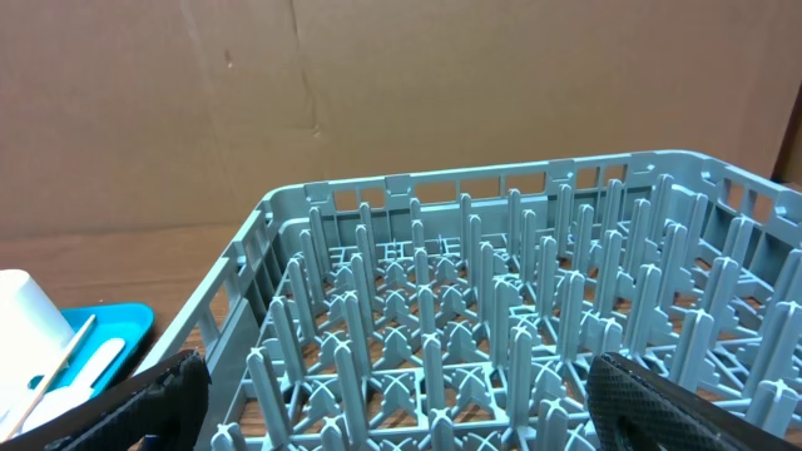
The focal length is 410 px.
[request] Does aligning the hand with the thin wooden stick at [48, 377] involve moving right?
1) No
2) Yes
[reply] 1) No
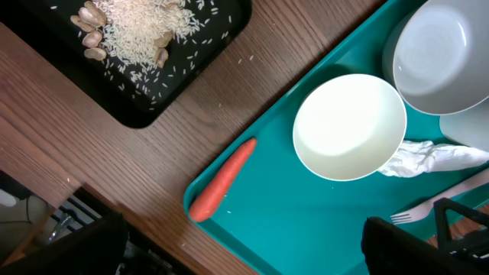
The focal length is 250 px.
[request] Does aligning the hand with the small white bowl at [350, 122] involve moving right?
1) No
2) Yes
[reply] 2) Yes
